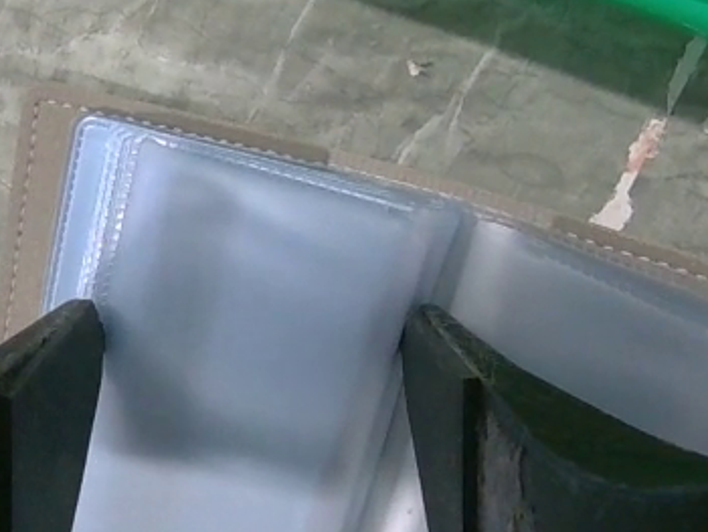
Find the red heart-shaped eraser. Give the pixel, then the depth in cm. I can't answer that: there isn't a red heart-shaped eraser in the photo.
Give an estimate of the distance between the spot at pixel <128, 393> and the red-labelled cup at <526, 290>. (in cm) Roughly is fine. I can't find the red-labelled cup in this picture.
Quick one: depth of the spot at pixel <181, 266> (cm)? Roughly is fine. 15 centimeters
